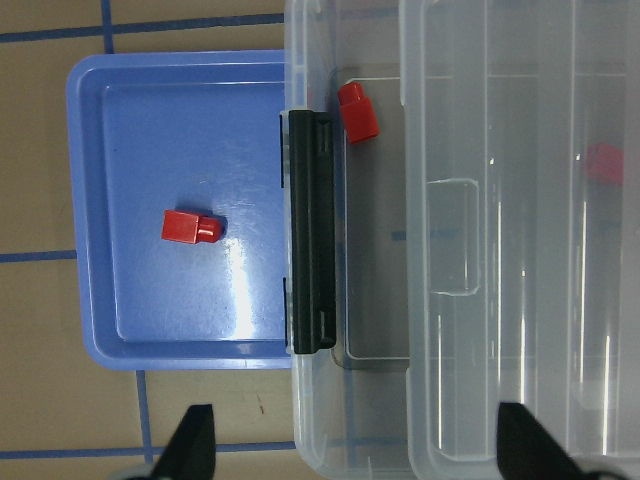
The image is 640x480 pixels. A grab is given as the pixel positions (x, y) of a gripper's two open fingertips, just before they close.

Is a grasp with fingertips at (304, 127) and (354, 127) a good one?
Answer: No

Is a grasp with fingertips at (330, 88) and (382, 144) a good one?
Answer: No

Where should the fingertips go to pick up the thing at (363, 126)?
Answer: [[331, 121], [380, 107]]

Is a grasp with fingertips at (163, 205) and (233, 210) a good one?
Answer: No

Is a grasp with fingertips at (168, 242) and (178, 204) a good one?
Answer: Yes

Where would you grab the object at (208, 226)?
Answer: [[192, 250], [198, 203]]

